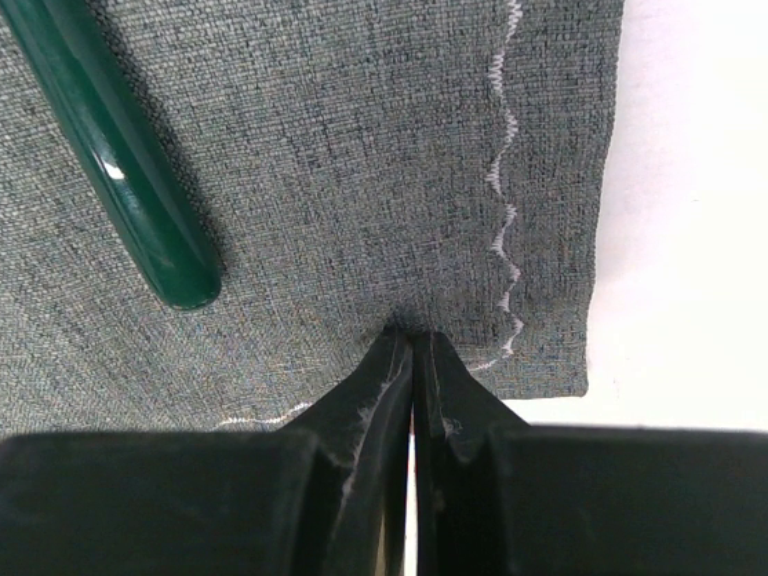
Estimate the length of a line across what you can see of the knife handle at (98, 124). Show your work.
True size ≈ 1.4 cm
Edges: (69, 140), (139, 103)
Apparent size = √((139 − 69)² + (140 − 103)²) = 79 px
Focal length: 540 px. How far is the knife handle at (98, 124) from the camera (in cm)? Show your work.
Distance from the camera = focal length × true size ÷ apparent size = 540 × 1.4 ÷ 79 = 9.6 cm
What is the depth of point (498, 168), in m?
0.120
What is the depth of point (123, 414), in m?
0.153
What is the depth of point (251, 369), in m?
0.149
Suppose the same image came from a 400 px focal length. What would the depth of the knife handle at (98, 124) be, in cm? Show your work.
Distance from the camera = focal length × true size ÷ apparent size = 400 × 1.4 ÷ 79 = 7.1 cm
